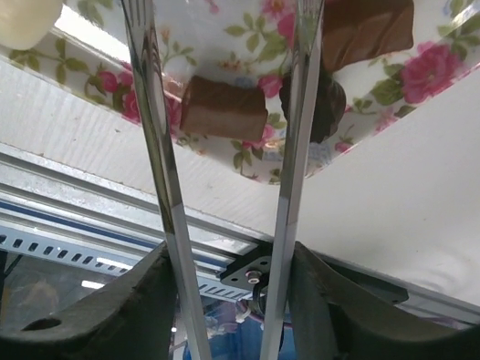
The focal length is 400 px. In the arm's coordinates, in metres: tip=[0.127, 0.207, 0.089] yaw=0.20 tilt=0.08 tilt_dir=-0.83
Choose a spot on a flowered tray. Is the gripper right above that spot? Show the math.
Flowered tray: pixel (432, 73)
Spot straight below the gripper: (226, 114)
Offset right in the image ≈ 0.085 m
Offset up in the image ≈ 0.031 m
Image right, in the arm's axes = (cos(yaw), sin(yaw)) = (cos(0.20), sin(0.20)) = (0.980, 0.199)
Image up, in the arm's axes = (-sin(yaw), cos(yaw)) = (-0.199, 0.980)
Move = offset right · image right + offset up · image up = 0.085 · (0.980, 0.199) + 0.031 · (-0.199, 0.980) = (0.077, 0.047) m
New position = tip + move = (0.127, 0.207) + (0.077, 0.047) = (0.204, 0.254) m
Distance to move = √(0.077² + 0.047²) = 0.090 m
Lined up (within 0.02 m)? 0.090 ≥ 0.02, so no
